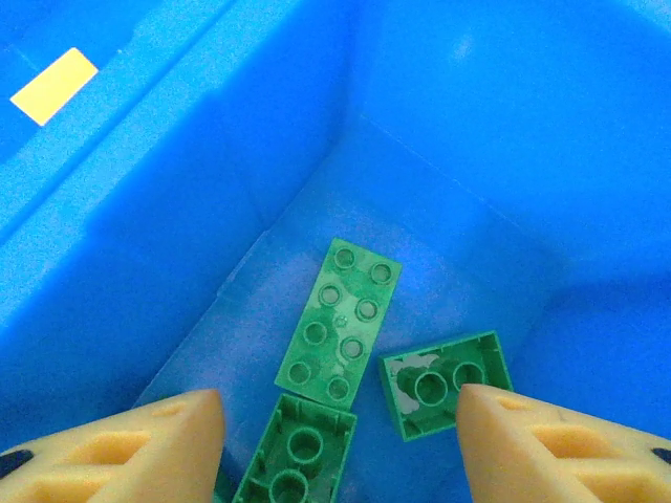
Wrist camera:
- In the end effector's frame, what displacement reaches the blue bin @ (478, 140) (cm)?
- Right: 5.6 cm, then up: 4.2 cm, then forward: 9.7 cm.
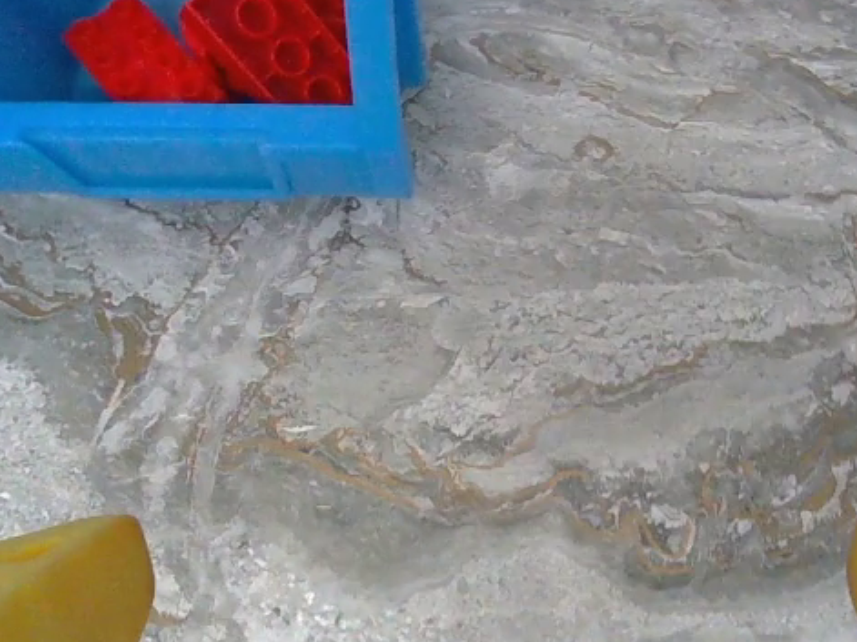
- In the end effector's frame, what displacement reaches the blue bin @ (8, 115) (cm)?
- Left: 14.5 cm, then up: 2.7 cm, then forward: 14.1 cm.
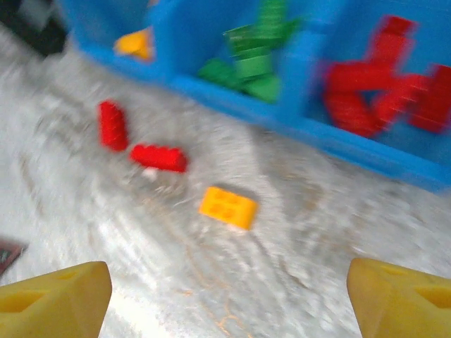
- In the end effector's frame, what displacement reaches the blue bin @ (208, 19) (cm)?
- Left: 2.2 cm, then up: 9.6 cm, then forward: 32.5 cm.
